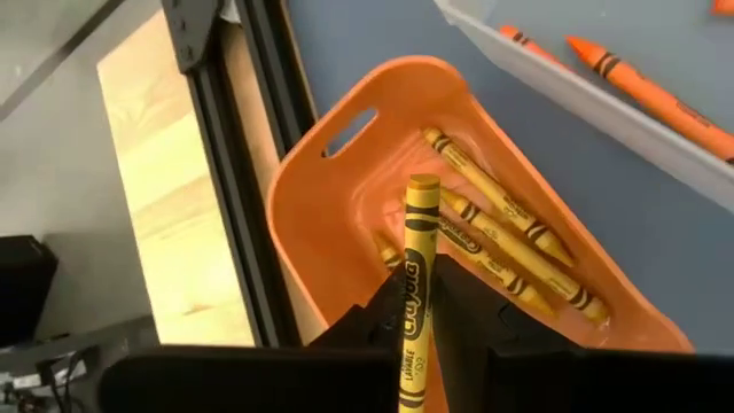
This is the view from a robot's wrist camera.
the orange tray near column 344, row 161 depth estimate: 18.4 cm.
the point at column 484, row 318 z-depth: 6.8 cm.
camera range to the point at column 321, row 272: 17.7 cm.
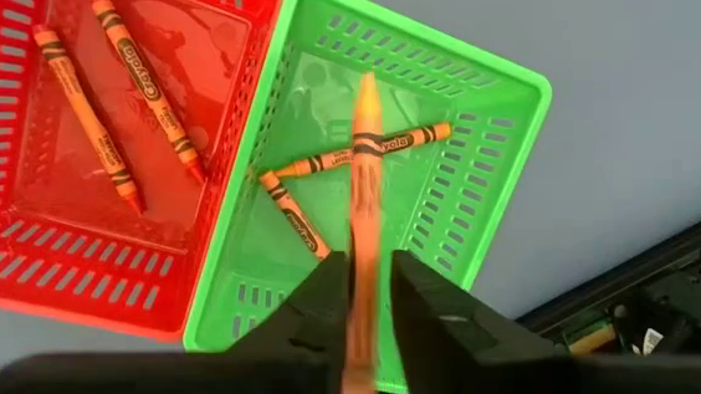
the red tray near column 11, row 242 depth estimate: 17.3 cm.
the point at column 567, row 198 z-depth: 24.6 cm.
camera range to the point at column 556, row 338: 25.5 cm.
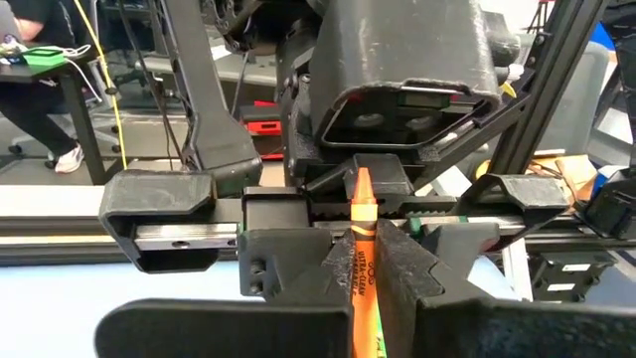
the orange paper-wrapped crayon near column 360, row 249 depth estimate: 8.3 cm.
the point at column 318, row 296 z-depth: 5.9 cm.
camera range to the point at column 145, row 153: 221.4 cm.
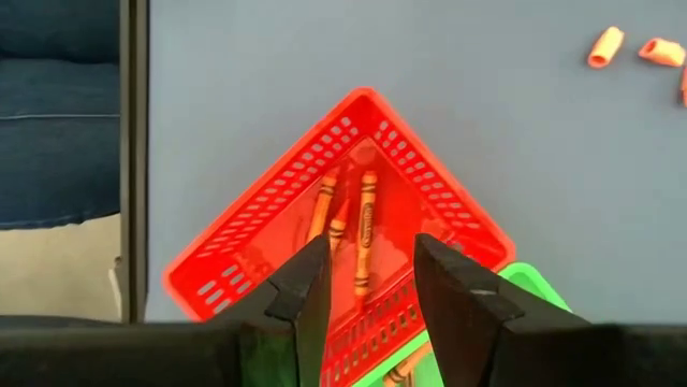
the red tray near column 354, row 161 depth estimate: 22.6 cm.
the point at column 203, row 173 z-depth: 24.4 cm.
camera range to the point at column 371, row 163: 22.5 cm.
